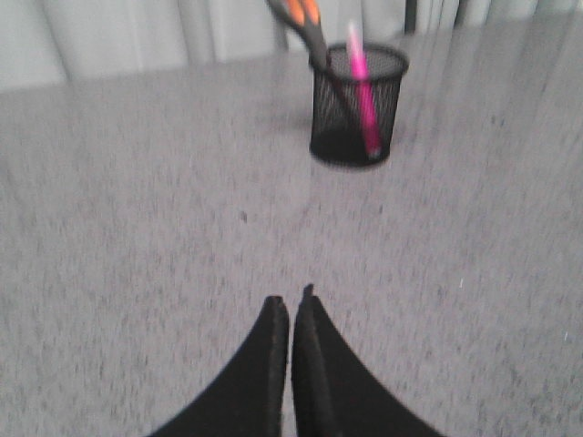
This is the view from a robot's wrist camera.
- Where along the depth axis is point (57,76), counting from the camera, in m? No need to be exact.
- 0.58 m.
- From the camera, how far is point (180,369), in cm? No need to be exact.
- 27 cm.
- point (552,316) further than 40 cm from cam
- Nope.
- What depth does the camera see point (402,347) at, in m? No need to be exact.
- 0.28 m.
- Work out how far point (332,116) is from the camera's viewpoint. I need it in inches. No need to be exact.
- 16 in.
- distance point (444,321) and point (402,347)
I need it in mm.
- 36 mm.
